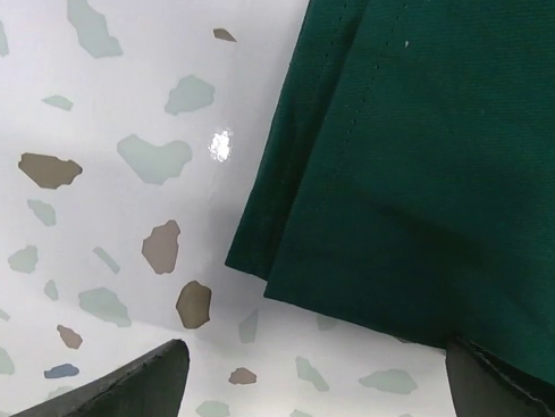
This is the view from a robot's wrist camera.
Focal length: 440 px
Compute the distance along the gripper's forward axis from the finger tips to the cloth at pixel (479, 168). Use inches.
It's 0.7 inches.
Gripper needs to go left or right to reach the cloth?
right
